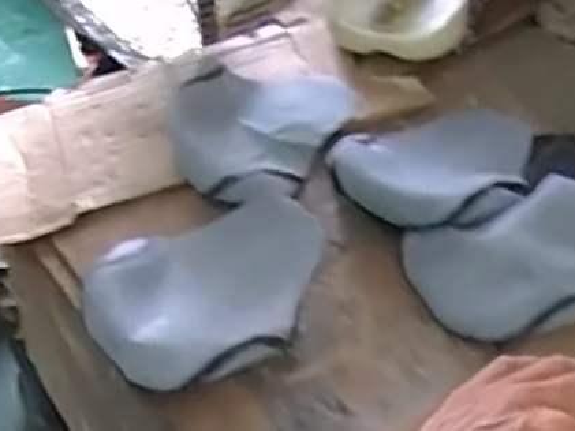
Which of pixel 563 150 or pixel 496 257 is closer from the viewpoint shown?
pixel 496 257

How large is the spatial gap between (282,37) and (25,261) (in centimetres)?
49.9

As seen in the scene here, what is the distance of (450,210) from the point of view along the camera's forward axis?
35.10 inches

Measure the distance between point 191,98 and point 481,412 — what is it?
741mm

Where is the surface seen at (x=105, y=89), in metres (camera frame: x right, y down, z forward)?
(-0.260, -0.181, 1.160)

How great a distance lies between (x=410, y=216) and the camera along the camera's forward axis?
2.986 ft

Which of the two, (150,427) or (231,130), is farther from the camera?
(231,130)

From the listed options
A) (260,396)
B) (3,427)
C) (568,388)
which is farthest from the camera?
(3,427)

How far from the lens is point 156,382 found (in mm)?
788

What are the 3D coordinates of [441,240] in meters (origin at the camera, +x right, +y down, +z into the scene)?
(0.167, 0.027, 0.881)

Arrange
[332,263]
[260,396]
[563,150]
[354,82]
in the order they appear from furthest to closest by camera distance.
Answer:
[354,82] → [563,150] → [332,263] → [260,396]

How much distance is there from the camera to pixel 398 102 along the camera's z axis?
111.5 centimetres

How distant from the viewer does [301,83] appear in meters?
1.127

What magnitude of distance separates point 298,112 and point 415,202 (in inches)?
10.44

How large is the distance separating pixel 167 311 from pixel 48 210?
24.8 cm

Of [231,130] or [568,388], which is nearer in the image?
[568,388]

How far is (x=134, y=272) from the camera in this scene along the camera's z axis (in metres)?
0.876

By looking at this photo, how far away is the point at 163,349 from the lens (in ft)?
2.656

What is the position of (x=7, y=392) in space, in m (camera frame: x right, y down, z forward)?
(-0.581, 0.367, 1.681)

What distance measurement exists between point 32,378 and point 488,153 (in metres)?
1.096

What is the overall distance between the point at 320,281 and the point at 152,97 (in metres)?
0.385

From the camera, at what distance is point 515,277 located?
0.848 metres

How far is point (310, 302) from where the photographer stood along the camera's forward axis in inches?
34.77
